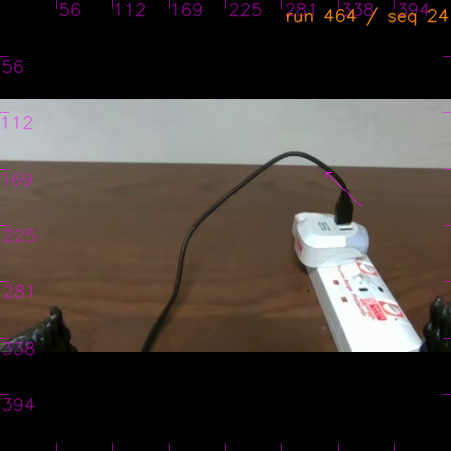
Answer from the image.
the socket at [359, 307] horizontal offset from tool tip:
right: 9.9 cm
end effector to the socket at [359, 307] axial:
16.8 cm
